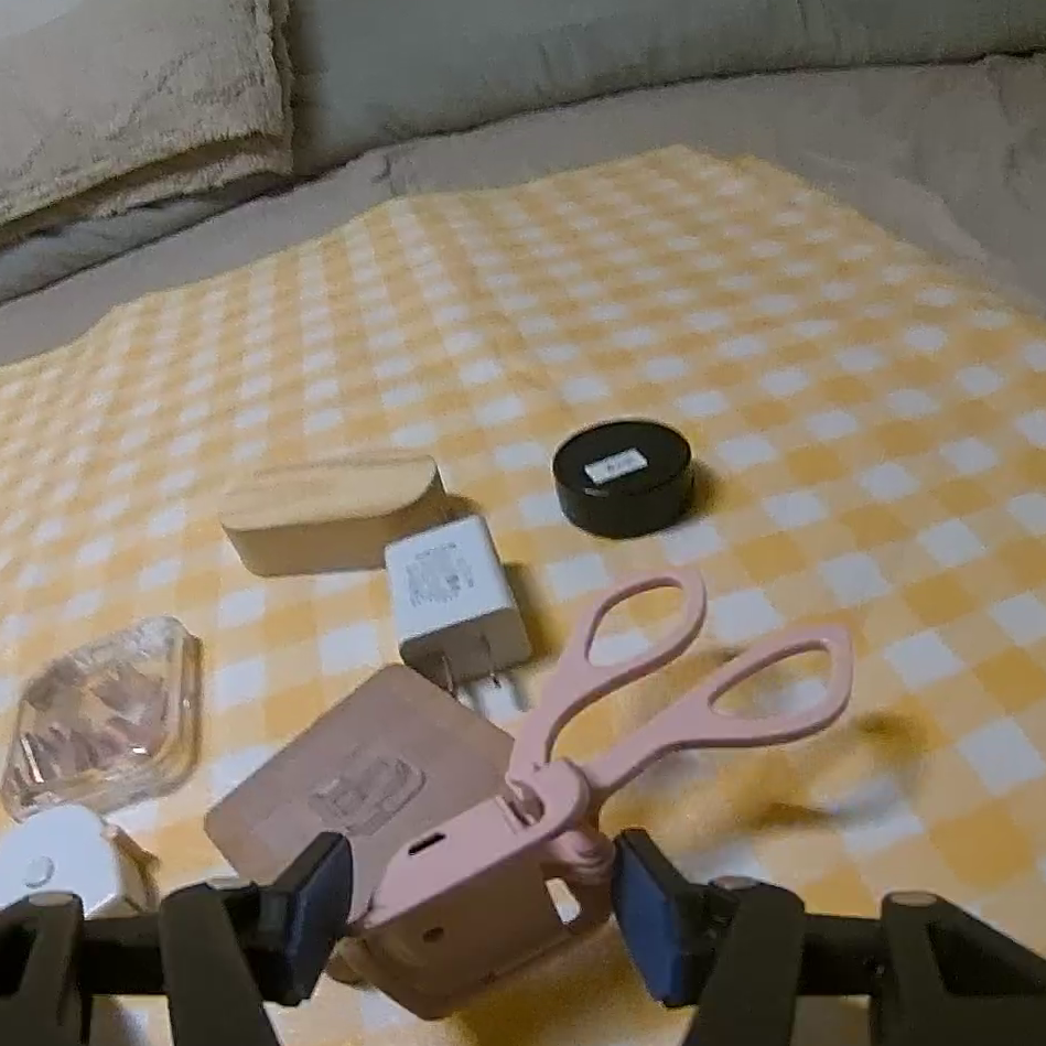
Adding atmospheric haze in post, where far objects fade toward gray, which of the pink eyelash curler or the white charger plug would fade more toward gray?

The white charger plug

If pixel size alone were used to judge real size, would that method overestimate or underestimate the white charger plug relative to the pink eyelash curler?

Underestimate

